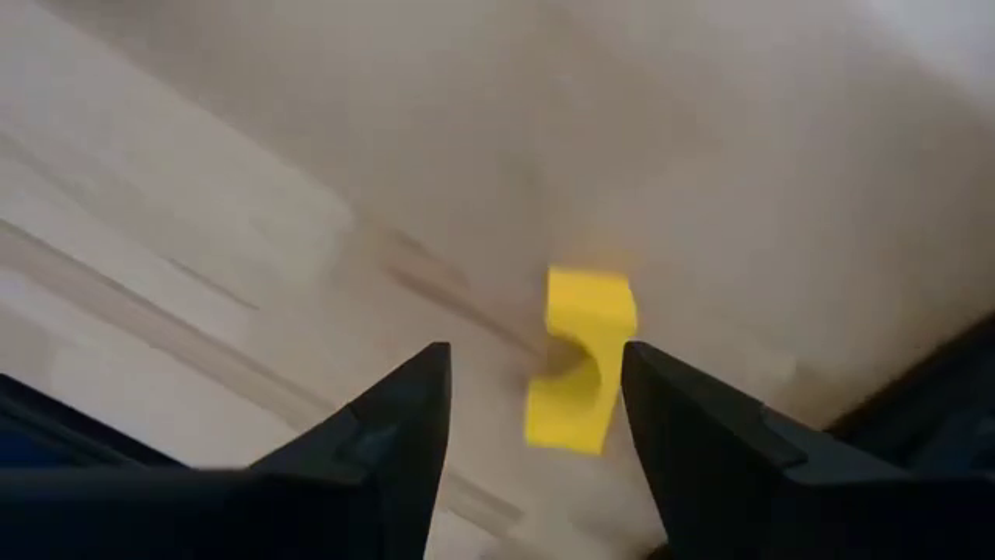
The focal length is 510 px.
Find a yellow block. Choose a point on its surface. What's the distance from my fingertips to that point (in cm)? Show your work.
Where the fingertips would meet: at (544, 367), depth: about 10.9 cm
Yellow block: at (593, 304), depth: about 17.1 cm
Ahead = object depth - fingertip depth = 17.1 - 10.9 = 6.2 cm
Right of the fingertips: about 2.3 cm
Down from the fingertips: about -1.1 cm
Distance = sqrt(ahead^2 + right^2 + down^2) = sqrt(6.2^2 + 2.3^2 + (-1.1)^2) = 6.7 cm
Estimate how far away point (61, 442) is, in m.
0.26
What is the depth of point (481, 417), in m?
0.23
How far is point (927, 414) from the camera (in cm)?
18.4
